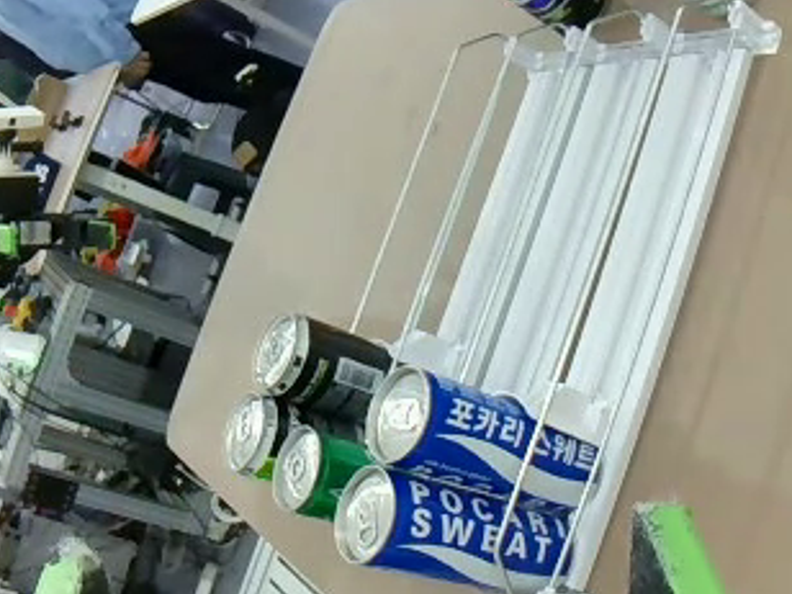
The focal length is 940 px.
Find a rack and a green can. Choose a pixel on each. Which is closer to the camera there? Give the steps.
Rack: at (577, 248), depth ≈ 61.4 cm
Green can: at (320, 466), depth ≈ 52.3 cm
Compare the depths: 52.3 < 61.4
Closer: green can
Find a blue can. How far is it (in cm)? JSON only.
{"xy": [433, 428], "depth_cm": 45.7}
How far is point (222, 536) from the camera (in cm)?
282.7
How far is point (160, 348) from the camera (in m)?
2.992
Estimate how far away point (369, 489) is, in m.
0.474
